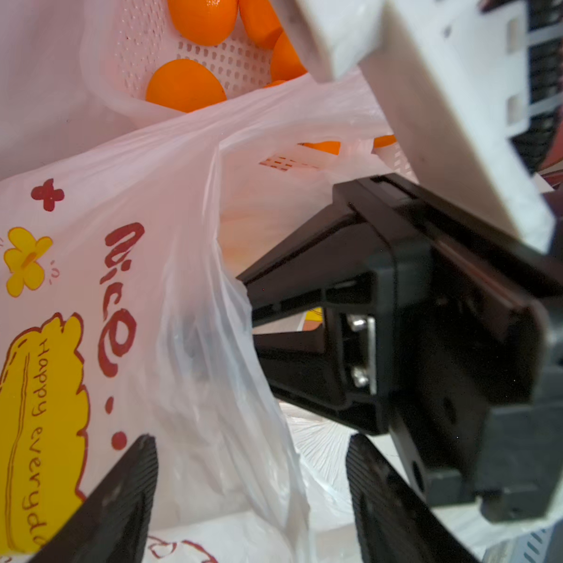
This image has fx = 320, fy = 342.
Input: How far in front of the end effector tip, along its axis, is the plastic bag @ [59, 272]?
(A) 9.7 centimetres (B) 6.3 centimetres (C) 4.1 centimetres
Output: (A) 9.7 centimetres
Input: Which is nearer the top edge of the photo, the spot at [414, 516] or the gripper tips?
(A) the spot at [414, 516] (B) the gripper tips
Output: (B) the gripper tips
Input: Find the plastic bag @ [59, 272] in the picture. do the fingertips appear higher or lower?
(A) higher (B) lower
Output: (B) lower
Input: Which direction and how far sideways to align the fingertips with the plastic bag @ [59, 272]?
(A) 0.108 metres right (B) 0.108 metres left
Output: (B) 0.108 metres left
